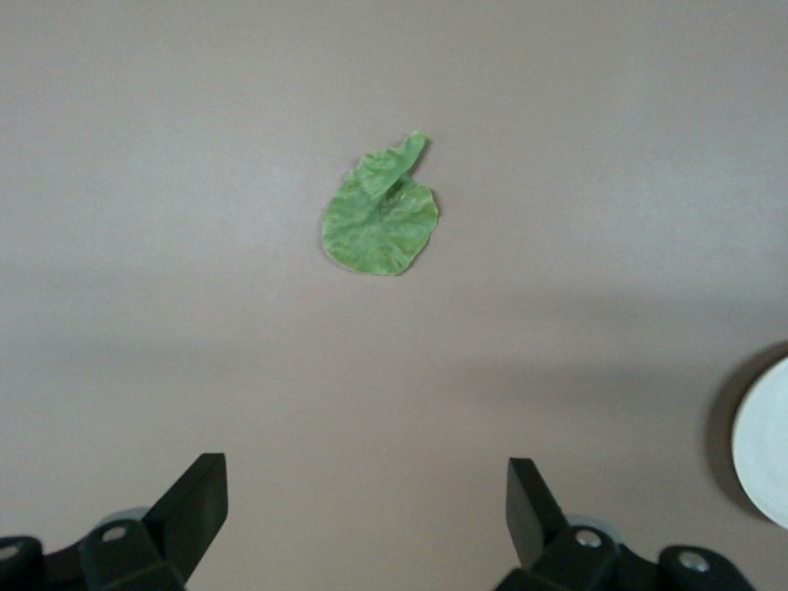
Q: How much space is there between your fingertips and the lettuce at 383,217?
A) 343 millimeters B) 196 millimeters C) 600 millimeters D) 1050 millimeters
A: A
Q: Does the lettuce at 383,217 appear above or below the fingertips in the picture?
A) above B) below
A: A
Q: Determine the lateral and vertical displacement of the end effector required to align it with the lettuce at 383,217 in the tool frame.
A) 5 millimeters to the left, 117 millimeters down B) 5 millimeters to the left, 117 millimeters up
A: B
